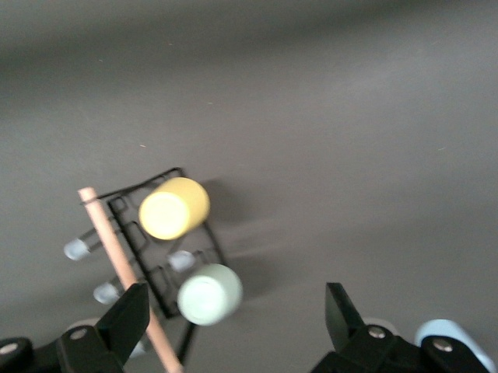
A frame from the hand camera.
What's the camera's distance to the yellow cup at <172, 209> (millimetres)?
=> 344
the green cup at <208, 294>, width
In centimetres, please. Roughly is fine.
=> 7
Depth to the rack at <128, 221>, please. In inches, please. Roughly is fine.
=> 20
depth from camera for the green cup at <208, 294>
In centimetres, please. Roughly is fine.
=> 36
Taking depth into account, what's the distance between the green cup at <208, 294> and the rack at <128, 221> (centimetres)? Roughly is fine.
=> 22
